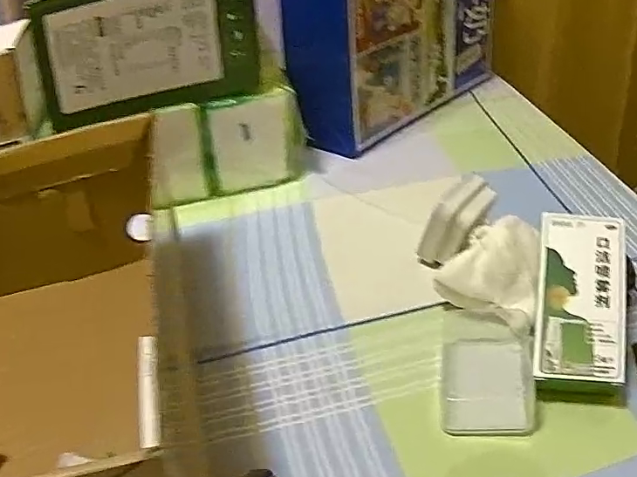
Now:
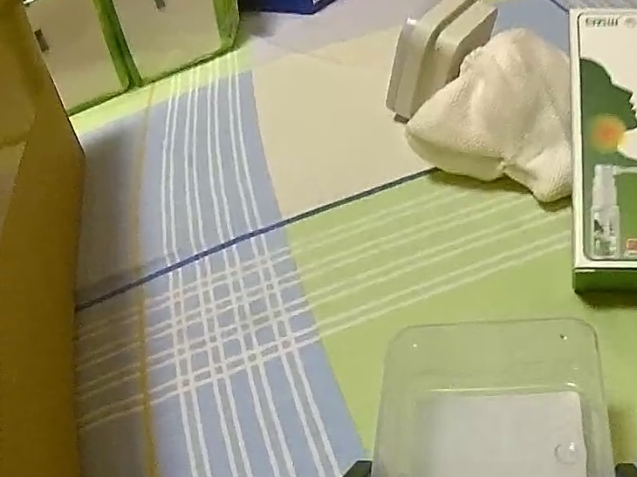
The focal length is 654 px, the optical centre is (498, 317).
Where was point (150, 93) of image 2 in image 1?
[231, 204]
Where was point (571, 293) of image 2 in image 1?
[528, 390]
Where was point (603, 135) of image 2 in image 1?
[555, 298]
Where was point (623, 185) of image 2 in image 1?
[565, 329]
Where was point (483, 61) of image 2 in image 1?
[487, 239]
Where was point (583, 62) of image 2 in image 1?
[548, 250]
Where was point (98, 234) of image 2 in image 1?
[204, 311]
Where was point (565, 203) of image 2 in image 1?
[530, 333]
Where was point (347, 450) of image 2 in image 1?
[391, 467]
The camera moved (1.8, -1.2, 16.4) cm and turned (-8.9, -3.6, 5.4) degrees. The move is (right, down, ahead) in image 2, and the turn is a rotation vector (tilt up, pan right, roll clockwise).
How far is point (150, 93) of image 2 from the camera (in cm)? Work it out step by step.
Match in image 1: (231, 204)
Lens distortion: too large to triangulate
Estimated depth ~ 39.1 cm
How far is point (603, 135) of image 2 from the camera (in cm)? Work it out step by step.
Match in image 1: (555, 298)
Lens distortion: too large to triangulate
Estimated depth ~ 23.2 cm
